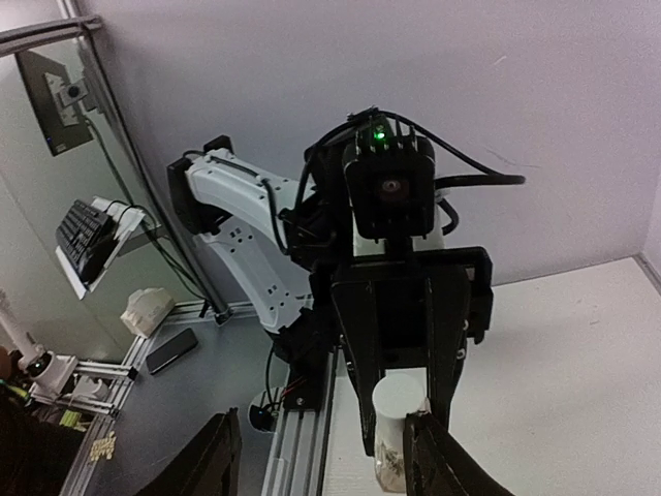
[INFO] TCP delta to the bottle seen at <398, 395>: 2 cm to the right, 1 cm up, 1 cm forward
